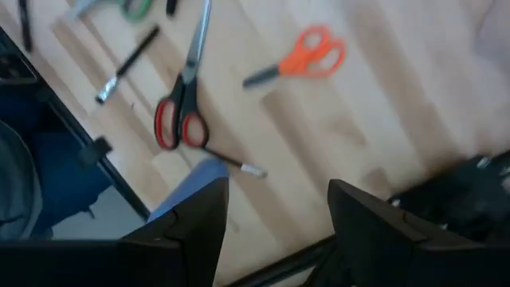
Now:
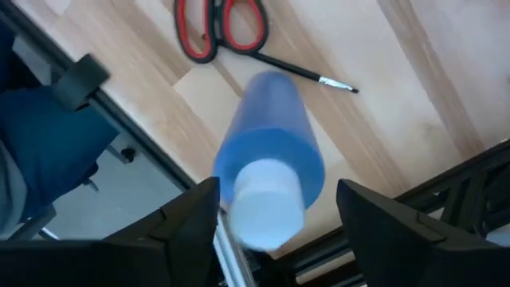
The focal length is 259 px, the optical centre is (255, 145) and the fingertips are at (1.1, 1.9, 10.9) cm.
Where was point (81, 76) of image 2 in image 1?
[95, 148]
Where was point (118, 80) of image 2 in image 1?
[117, 153]
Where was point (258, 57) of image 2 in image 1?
[205, 149]
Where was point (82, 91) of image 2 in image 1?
[93, 157]
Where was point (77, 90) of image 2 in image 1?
[90, 157]
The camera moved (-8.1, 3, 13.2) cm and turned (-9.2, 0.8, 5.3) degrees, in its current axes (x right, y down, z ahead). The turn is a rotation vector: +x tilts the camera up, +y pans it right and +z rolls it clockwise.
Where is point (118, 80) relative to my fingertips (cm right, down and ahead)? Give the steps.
Match in image 1: (117, 153)
Lens distortion: small
With the camera's turn undone = (117, 153) rotated by (9.2, -0.8, -5.3) degrees = (111, 124)
Disparity in y = 124 − 80 = 44 px
Pixels from centre = 124 − 145 = -21 px
Depth = (focal length × move down − pixels from centre × move ahead) / disparity = (259 × 3 − (-21) × 13.2) / 44 = (777 − (-277.2)) / 44 = 1054.2 / 44 = 24.0 cm
Right of the camera ≈ -12.9 cm
Down from the camera ≈ -6.0 cm
From the fingertips = (right, down, depth) − fingertips = (-12.9, -6.0, 24.0) − (1.1, 1.9, 10.9) = (-14.0, -7.9, 13.1) cm
Between the fingers? no
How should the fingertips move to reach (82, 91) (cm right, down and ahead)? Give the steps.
Match in image 1: (93, 157)
Lens distortion: small
With the camera's turn undone = (93, 157) rotated by (9.2, -0.8, -5.3) degrees = (88, 131)
Disparity in y = 131 − 91 = 40 px
Pixels from centre = 131 − 145 = -14 px
Depth = (focal length × move down − pixels from centre × move ahead) / disparity = (259 × 3 − (-14) × 13.2) / 40 = (777 − (-184.8)) / 40 = 961.8 / 40 = 24.0 cm
Right of the camera ≈ -16.2 cm
Down from the camera ≈ -5.1 cm
From the fingertips = (right, down, depth) − fingertips = (-16.2, -5.1, 24.0) − (1.1, 1.9, 10.9) = (-17.3, -7.0, 13.1) cm
Between the fingers? no
